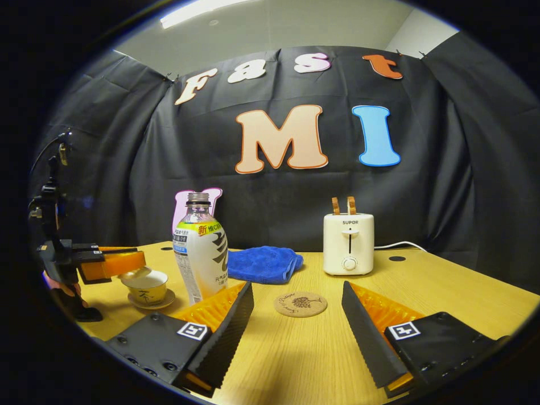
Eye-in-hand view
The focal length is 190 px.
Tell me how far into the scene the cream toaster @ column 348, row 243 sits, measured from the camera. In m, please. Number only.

0.393

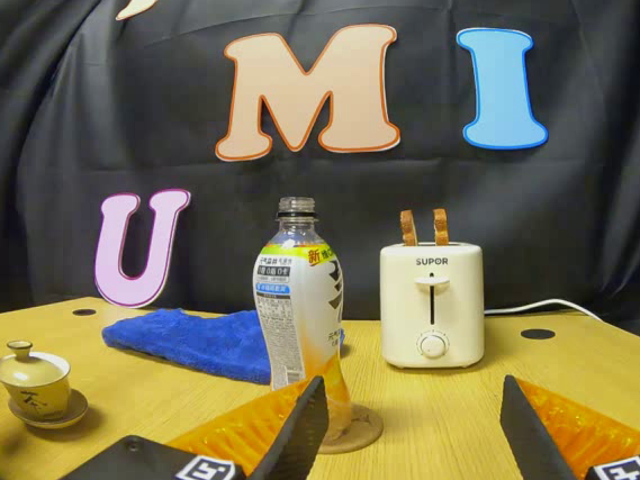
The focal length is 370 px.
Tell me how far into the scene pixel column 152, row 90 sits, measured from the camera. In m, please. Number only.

0.815

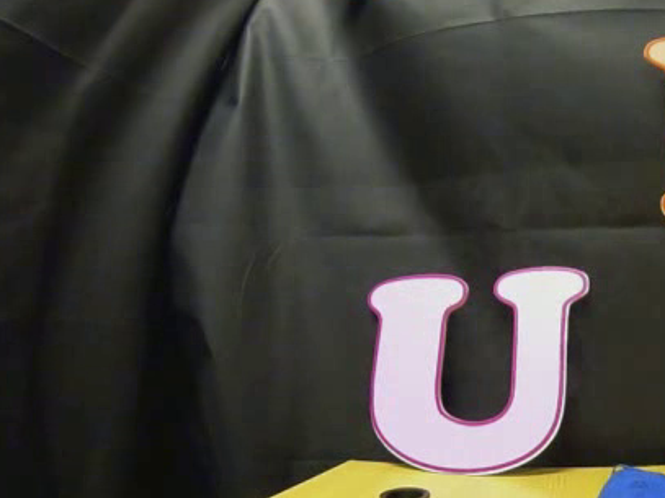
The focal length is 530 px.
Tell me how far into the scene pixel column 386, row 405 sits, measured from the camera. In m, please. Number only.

0.727

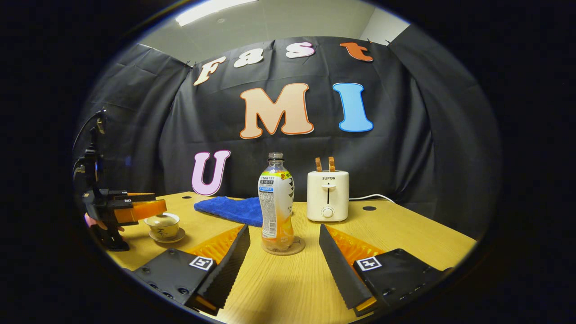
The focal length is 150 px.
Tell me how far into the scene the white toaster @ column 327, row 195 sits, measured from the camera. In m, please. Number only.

0.400

